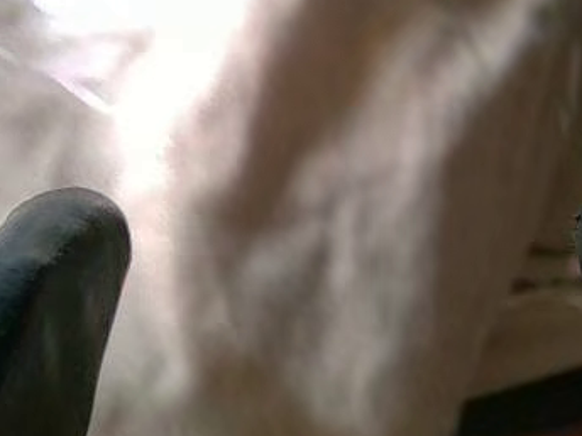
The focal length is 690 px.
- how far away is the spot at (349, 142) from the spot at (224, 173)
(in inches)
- Estimated: 1.1 inches.
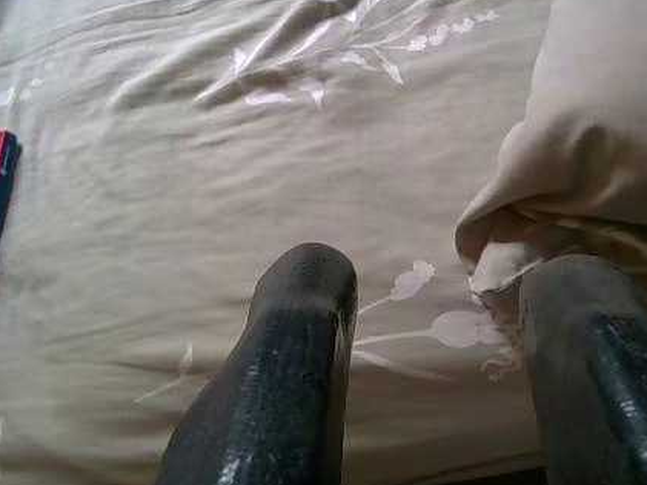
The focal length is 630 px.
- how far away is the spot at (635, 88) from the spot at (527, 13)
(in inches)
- Estimated: 7.2 inches.
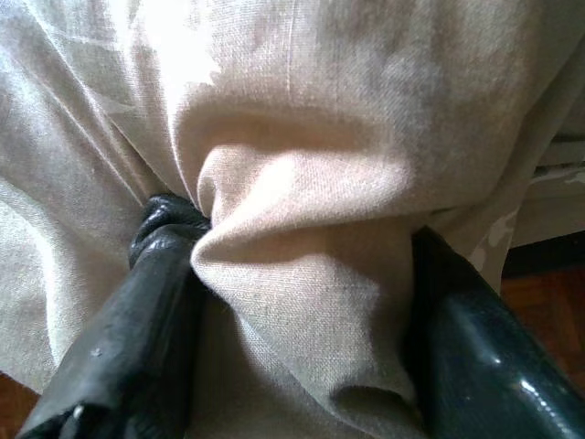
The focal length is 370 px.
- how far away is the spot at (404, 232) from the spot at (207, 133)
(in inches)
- Estimated: 1.6 inches.
